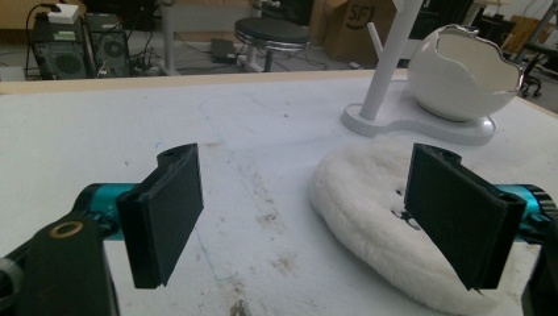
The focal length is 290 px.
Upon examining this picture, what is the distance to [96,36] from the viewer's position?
129.6 centimetres

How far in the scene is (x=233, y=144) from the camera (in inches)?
11.01

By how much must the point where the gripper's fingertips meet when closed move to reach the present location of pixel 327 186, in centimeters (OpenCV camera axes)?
(2.7, 1.4, 10.3)

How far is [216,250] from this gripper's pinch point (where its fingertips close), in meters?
0.102

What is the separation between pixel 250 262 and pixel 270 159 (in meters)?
0.110

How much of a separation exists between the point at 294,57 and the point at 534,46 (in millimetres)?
2618

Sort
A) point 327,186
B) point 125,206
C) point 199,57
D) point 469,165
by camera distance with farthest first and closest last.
point 199,57
point 469,165
point 327,186
point 125,206

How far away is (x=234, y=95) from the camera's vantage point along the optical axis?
0.362 metres

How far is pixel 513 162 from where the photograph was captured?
13.93 inches

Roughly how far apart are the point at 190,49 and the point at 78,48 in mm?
1130

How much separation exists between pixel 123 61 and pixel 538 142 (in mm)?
1580

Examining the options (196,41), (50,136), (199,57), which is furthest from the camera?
(196,41)

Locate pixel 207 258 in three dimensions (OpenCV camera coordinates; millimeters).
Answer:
(-45, 63, 180)

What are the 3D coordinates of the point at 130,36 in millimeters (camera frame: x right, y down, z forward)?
(-1110, -912, 2123)

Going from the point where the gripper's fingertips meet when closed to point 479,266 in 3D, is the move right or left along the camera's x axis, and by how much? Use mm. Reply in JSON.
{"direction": "right", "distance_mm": 41}

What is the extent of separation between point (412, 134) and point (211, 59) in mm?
1994

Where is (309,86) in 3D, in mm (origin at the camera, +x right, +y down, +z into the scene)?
(46, -108, 429)

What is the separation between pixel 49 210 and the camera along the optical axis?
0.187 m

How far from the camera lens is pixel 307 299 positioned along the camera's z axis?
17.1 centimetres

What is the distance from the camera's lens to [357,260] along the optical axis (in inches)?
7.83

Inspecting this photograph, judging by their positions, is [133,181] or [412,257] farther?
[133,181]

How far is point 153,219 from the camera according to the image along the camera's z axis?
2.63 inches

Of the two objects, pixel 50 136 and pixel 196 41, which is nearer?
pixel 50 136

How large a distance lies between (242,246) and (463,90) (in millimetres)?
319

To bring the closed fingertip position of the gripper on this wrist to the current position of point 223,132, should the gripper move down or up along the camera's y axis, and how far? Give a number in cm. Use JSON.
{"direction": "up", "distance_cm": 3.4}

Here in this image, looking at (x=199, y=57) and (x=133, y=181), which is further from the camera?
(x=199, y=57)

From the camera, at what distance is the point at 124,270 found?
164mm
